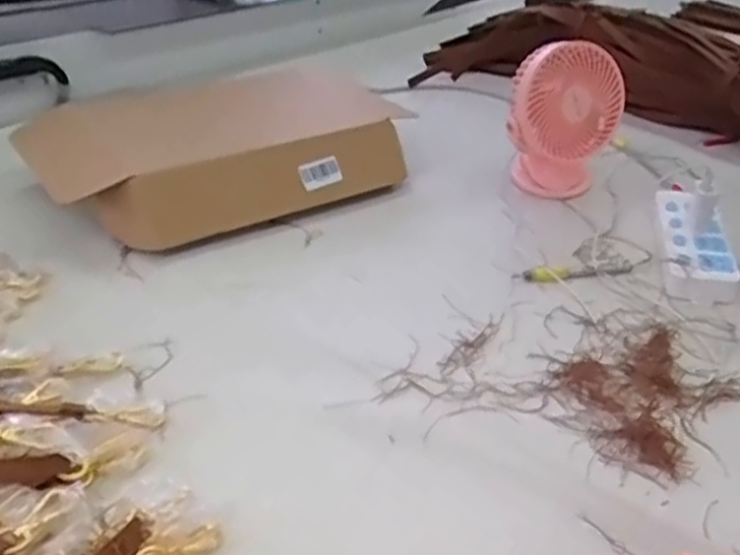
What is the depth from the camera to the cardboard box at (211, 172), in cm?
88.0
